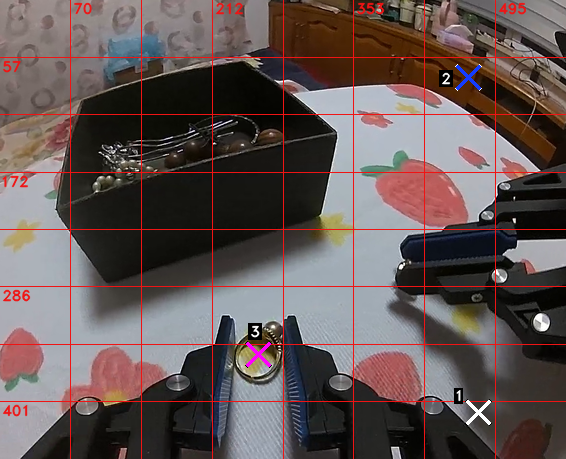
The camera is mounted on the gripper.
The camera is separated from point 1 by 10.2 cm.
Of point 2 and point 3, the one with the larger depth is point 2.
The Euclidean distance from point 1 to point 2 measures 129.6 cm.
